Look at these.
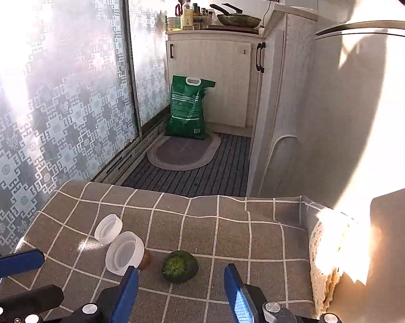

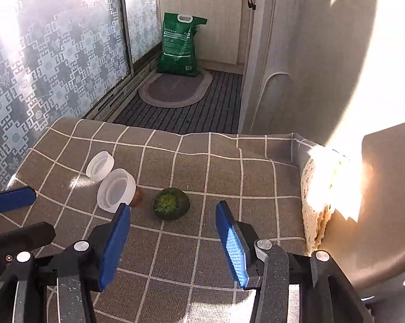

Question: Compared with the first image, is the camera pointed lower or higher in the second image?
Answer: Lower

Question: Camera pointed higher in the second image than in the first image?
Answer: No

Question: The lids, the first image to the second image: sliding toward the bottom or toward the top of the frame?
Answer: Toward the top

